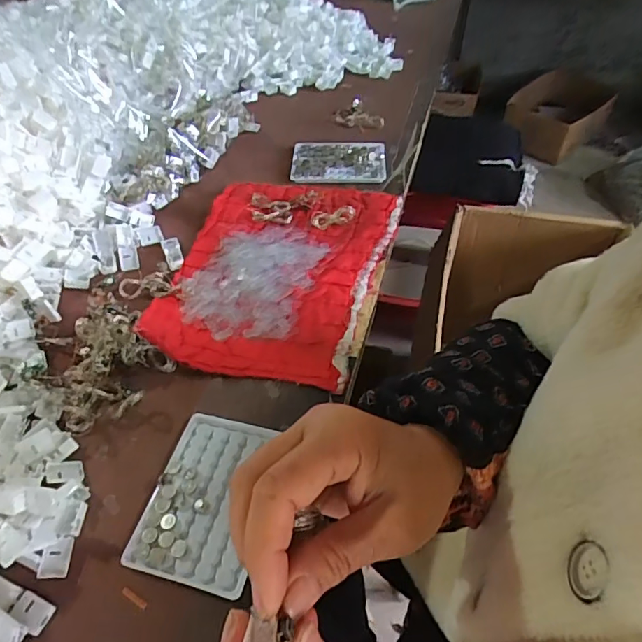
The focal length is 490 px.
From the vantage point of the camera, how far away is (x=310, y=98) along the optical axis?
2.836 ft

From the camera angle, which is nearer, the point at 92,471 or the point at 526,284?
the point at 92,471

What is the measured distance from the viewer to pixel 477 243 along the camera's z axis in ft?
3.29

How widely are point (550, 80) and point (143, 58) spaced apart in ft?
6.40

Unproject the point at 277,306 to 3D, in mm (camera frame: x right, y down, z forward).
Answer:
(-45, -15, 522)

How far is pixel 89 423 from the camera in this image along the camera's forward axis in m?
0.44

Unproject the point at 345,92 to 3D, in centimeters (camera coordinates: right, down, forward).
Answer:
(4.3, -40.8, 88.4)

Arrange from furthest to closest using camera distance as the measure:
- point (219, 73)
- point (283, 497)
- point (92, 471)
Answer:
point (219, 73) → point (92, 471) → point (283, 497)

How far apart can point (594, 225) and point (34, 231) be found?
3.137ft

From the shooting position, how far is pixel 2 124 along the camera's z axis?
0.57 meters

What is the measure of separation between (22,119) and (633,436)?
0.68m

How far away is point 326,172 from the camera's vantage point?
0.68 meters

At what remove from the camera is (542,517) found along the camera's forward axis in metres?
0.24

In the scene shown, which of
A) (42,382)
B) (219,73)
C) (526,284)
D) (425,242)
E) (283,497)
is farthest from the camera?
(425,242)

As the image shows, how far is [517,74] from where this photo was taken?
83.81 inches

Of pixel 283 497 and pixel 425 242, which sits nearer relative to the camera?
pixel 283 497

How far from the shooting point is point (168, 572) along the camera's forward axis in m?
0.36

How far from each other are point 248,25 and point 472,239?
594 mm

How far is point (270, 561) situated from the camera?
189mm

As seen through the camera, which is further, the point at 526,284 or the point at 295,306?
the point at 526,284

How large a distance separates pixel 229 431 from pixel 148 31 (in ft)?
2.30

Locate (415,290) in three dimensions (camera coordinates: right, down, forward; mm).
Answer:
(314, -102, 1654)

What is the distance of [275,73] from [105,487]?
0.76 metres
